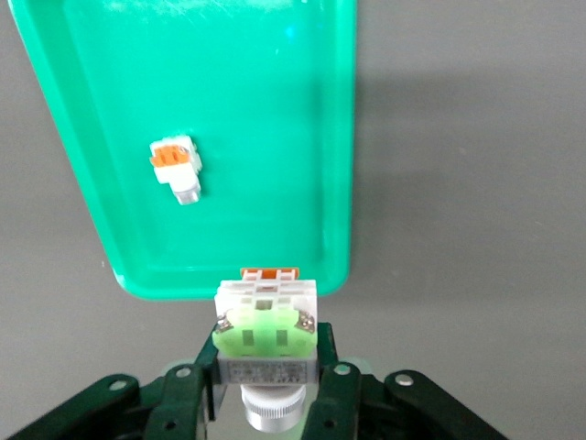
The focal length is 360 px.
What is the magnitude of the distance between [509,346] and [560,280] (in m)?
0.121

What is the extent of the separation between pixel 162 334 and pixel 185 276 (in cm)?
12.3

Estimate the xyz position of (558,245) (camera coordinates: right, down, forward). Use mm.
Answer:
(302, 24, 405)

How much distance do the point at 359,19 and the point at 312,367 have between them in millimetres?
283

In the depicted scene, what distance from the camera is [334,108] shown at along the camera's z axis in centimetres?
30.7

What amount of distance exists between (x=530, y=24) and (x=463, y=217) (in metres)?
0.186

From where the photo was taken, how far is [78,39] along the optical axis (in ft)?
1.003

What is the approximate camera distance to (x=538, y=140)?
13.54 inches

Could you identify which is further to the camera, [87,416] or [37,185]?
[37,185]

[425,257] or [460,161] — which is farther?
[425,257]

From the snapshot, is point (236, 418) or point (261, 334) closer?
point (261, 334)

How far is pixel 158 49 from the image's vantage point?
30.8 cm

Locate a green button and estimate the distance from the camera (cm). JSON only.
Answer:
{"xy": [265, 331], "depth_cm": 12.3}

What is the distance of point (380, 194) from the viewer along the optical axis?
37.7 centimetres

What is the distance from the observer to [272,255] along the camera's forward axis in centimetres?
41.7

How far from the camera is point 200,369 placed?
0.391 ft

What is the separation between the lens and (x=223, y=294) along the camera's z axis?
0.130m

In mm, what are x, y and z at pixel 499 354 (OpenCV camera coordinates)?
(289, 185, 499)
